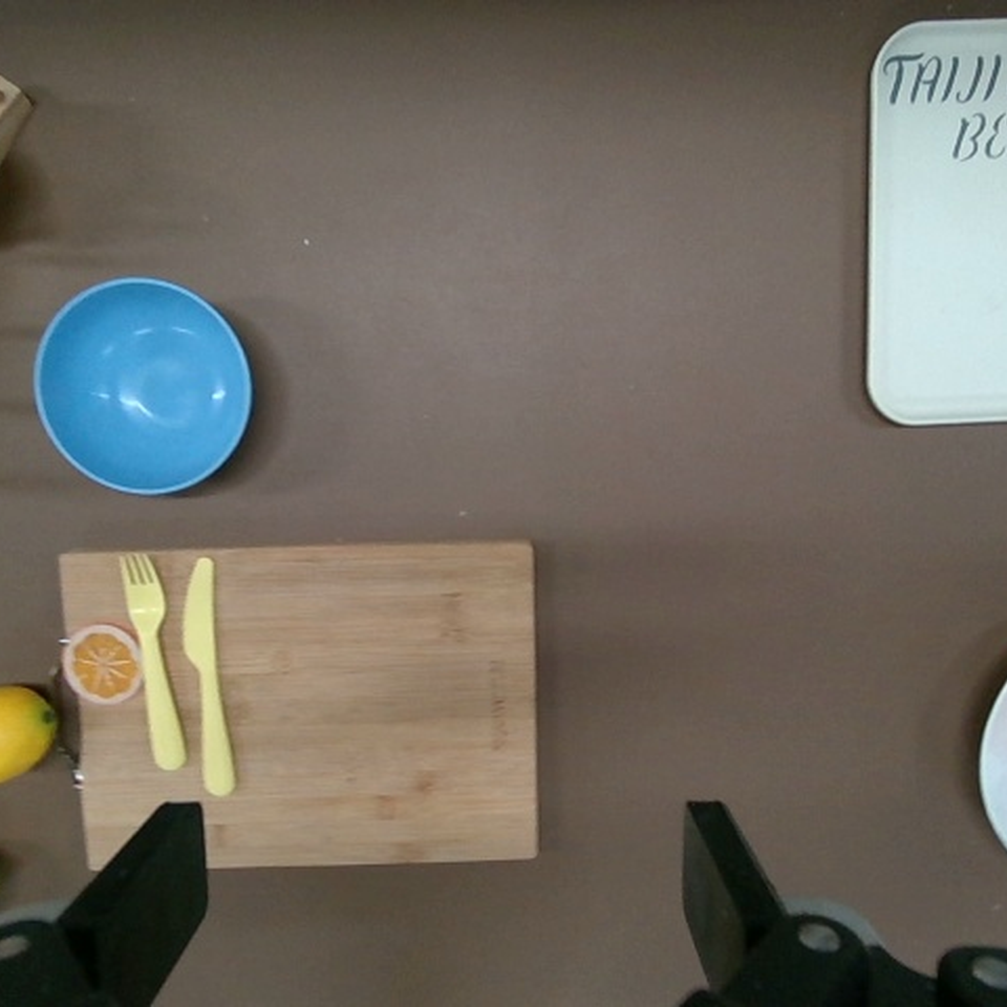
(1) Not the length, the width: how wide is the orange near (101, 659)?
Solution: 5.3 centimetres
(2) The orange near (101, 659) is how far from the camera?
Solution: 56.8 centimetres
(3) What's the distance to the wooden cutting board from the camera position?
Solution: 57.4 centimetres
